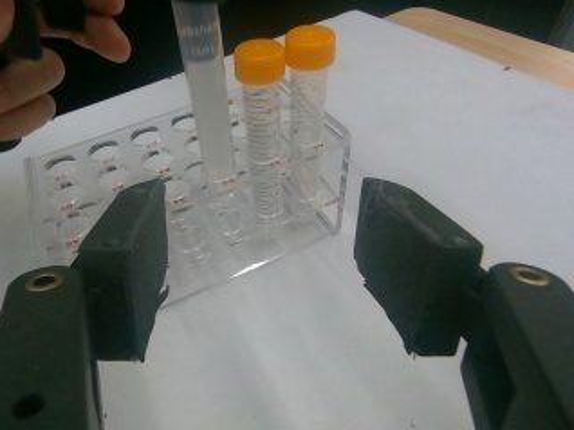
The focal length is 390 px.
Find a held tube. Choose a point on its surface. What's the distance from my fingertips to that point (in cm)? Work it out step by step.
Where the fingertips would meet: pixel (265, 236), depth ≈ 11.2 cm
Held tube: pixel (208, 96), depth ≈ 16.1 cm
Forward = object depth − fingertip depth = 16.1 − 11.2 = 4.9 cm
Right of the fingertips ≈ -1.9 cm
Down from the fingertips ≈ -5.4 cm
Straight-line distance = √(forward² + right² + down²) = √(4.9² + (-1.9)² + (-5.4)²) = 7.5 cm
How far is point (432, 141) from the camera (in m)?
0.29
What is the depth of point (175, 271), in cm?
21.0
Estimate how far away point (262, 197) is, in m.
0.20
